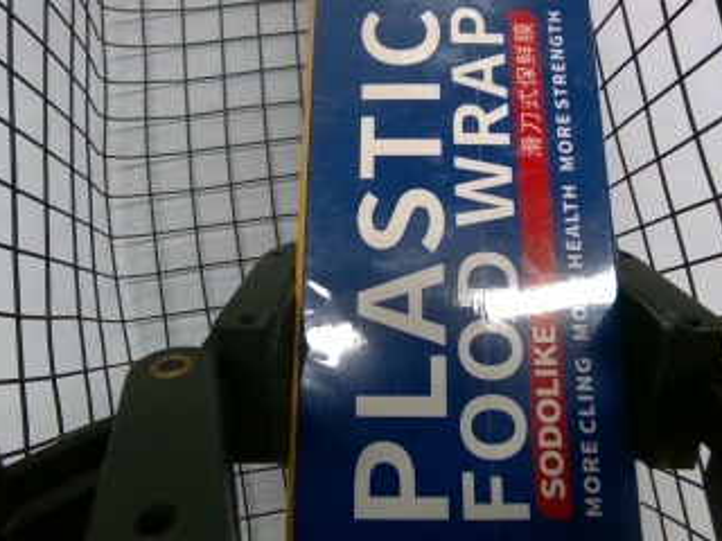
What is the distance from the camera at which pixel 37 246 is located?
0.169 meters

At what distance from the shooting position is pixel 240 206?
6.70 inches

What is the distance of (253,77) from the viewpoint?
17.6 cm

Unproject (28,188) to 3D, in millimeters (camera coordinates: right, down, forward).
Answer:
(-111, -28, 171)

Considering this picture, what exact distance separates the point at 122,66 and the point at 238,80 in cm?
4.0

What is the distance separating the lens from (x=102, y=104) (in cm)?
17.4

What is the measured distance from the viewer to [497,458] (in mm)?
71

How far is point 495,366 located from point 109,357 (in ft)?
0.451

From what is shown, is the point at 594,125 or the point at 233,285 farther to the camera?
the point at 233,285

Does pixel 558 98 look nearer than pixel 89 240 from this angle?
Yes

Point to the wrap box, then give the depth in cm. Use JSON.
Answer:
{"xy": [459, 271], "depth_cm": 7.7}

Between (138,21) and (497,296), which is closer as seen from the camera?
(497,296)

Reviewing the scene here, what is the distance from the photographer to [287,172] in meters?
0.170

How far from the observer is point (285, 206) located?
0.169m

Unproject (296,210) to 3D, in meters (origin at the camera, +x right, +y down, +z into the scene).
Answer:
(-0.021, -0.020, 0.168)

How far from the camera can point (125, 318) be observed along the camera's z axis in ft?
0.545

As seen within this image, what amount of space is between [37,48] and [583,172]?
18.7 cm
